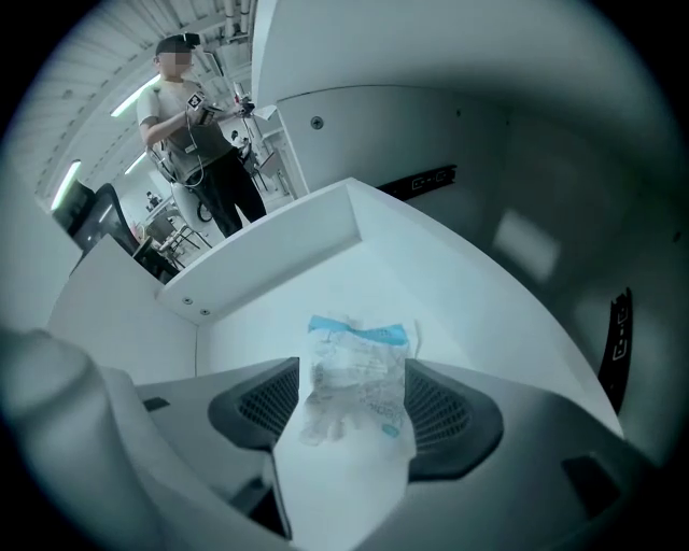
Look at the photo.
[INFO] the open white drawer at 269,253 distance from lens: 18 cm.
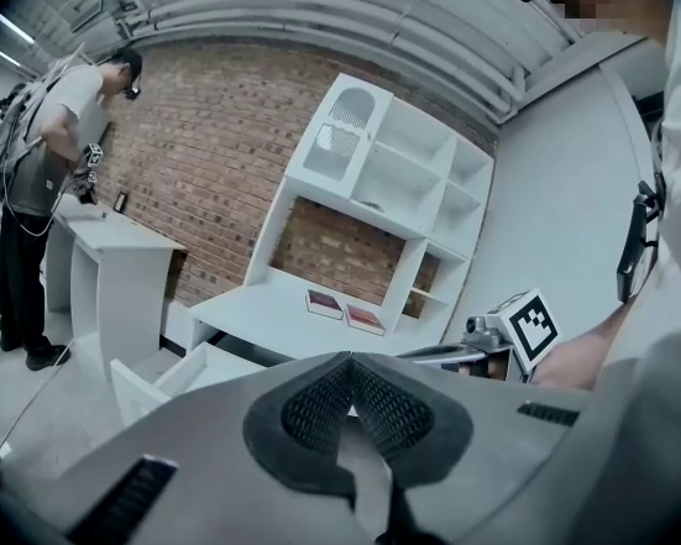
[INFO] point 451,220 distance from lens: 106 cm.
